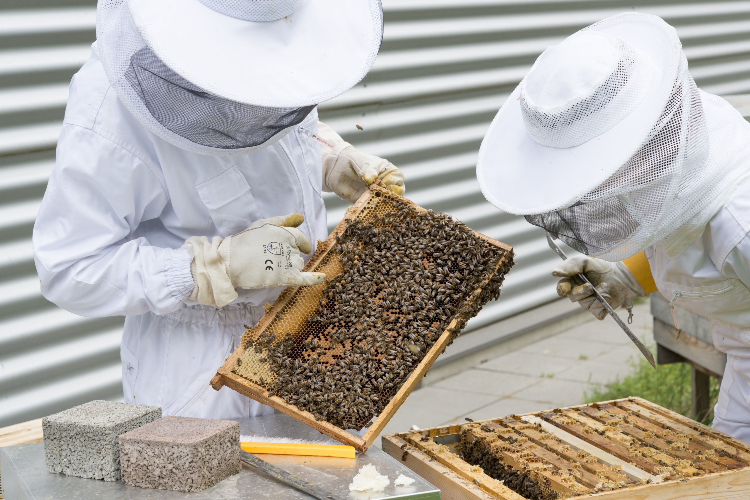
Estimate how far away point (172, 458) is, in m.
2.90
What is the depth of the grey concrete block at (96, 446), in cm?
293.6
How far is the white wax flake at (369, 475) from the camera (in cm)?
290.4
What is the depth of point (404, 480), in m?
2.90
